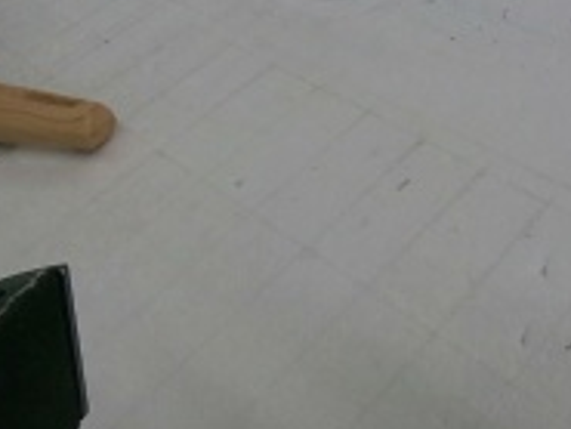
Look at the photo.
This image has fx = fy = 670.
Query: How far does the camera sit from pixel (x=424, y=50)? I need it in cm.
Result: Roughly 20.4 centimetres from the viewpoint.
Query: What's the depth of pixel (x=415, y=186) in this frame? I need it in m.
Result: It's roughly 0.172 metres from the lens.
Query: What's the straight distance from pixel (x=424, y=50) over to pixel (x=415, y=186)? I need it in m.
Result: It's about 0.054 metres.
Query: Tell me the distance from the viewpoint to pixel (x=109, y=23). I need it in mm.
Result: Maybe 239 millimetres.
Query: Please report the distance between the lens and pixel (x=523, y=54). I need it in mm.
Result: Roughly 200 millimetres.
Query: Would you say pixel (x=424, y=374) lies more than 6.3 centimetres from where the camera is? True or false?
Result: True.
